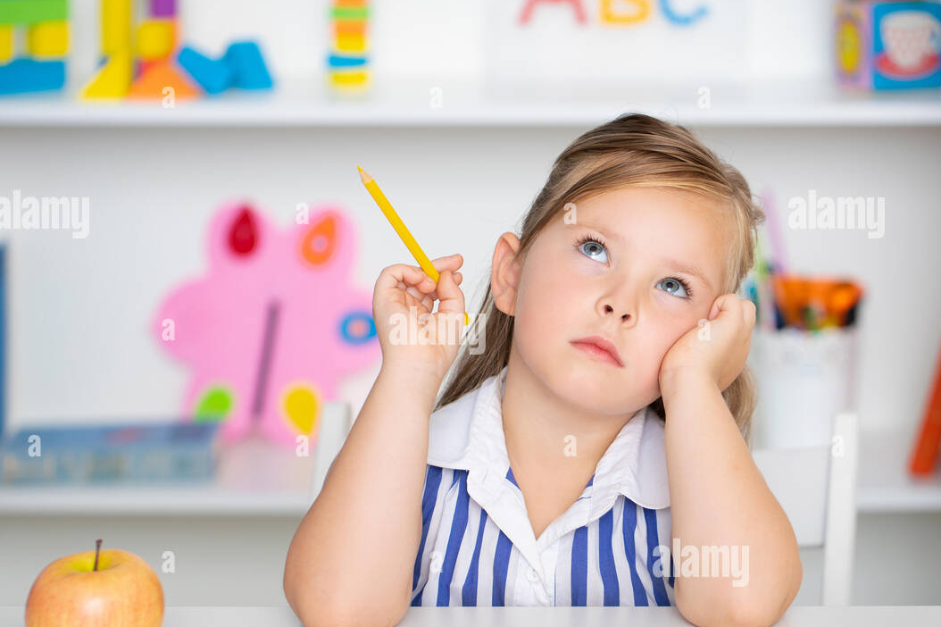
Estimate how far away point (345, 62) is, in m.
1.634
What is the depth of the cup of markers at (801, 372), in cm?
161.0
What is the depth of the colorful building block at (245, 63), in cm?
162.1
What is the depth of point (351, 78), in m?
1.642
